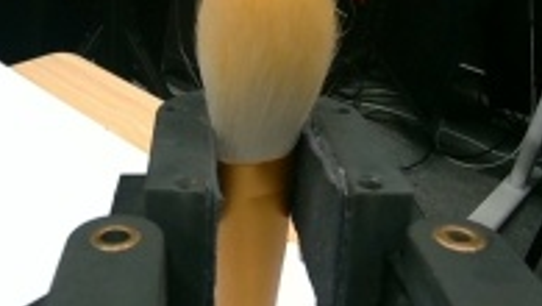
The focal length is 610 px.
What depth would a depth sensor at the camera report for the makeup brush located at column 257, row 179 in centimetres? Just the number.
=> 9.6
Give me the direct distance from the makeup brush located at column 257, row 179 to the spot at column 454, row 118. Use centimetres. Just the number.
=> 201.9
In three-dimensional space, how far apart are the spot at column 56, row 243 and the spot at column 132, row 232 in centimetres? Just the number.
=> 35.9
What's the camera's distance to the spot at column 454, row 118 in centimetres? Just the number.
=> 202.4
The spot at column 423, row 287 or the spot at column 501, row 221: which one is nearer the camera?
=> spot at column 423, row 287
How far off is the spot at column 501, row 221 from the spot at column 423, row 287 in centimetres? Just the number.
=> 157.0
